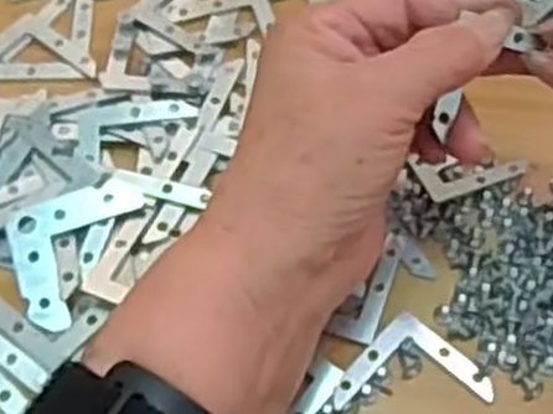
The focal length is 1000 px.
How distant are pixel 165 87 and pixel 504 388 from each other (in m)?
0.172

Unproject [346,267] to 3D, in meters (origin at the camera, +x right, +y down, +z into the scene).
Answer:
(0.021, 0.018, 0.301)

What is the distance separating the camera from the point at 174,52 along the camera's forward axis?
1.332ft

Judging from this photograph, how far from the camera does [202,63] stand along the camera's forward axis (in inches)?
15.80

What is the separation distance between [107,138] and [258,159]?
0.110 meters

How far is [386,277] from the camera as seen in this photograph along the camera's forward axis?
35.2 centimetres

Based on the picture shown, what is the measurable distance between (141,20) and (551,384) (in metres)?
0.217

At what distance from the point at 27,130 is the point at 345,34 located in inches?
5.50

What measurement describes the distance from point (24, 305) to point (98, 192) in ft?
0.148

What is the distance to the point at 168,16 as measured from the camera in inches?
16.31

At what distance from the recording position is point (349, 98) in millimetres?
283

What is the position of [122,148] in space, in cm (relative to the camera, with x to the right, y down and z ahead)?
(-5.6, -2.2, 38.2)

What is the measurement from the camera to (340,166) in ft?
0.913

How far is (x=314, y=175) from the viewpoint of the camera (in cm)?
27.9

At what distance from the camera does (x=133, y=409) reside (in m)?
0.269

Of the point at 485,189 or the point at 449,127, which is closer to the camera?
the point at 449,127

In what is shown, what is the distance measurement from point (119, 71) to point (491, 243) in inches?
6.30

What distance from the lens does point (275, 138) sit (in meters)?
0.288

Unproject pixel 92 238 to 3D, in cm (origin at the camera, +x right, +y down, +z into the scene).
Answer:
(-6.3, 1.0, 36.1)

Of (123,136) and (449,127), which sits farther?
(123,136)
